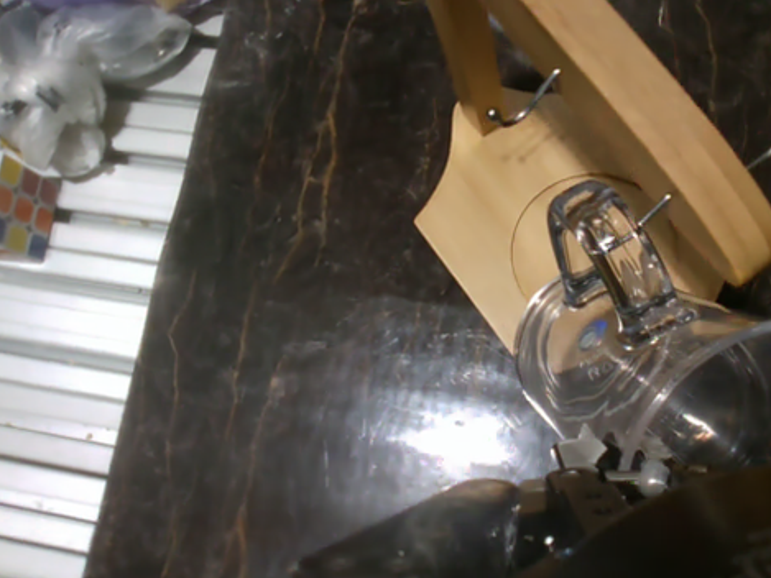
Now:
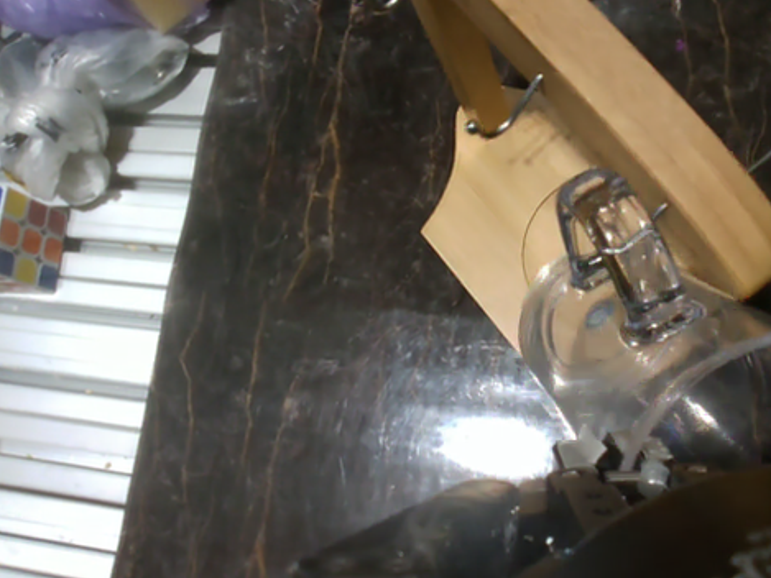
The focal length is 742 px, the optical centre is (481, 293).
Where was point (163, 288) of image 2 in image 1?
[153, 263]
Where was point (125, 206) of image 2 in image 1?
[118, 180]
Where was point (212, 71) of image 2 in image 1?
[213, 53]
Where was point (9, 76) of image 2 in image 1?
[8, 43]
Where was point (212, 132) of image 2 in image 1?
[210, 112]
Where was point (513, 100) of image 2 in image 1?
[511, 100]
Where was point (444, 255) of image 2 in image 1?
[436, 246]
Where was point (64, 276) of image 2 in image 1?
[54, 247]
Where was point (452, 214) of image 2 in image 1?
[445, 206]
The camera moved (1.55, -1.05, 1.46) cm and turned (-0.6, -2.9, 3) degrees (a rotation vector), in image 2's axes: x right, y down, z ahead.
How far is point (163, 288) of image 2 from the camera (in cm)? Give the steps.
Same point in image 1: (153, 263)
Lens distortion: small
Without the rotation = (153, 263) rotated by (0.6, 2.9, -3) degrees = (196, 272)
Parallax in x = 196 - 163 = 33 px
Pixels from centre = 196 - 481 = -285 px
Depth = (focal length * move right - pixels from centre * move ahead) / parallax = (742 * 1.55 - (-285) * 1.46) / 33 = (1150.1 - (-416.1)) / 33 = 1566.2 / 33 = 47.5 cm
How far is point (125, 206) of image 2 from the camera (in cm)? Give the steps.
Same point in image 1: (118, 180)
Lens distortion: small
Without the rotation = (118, 180) rotated by (0.6, 2.9, -3) degrees = (158, 193)
Parallax in x = 158 - 125 = 33 px
Pixels from centre = 158 - 481 = -323 px
Depth = (focal length * move right - pixels from centre * move ahead) / parallax = (742 * 1.55 - (-323) * 1.46) / 33 = (1150.1 - (-471.58)) / 33 = 1621.68 / 33 = 49.1 cm
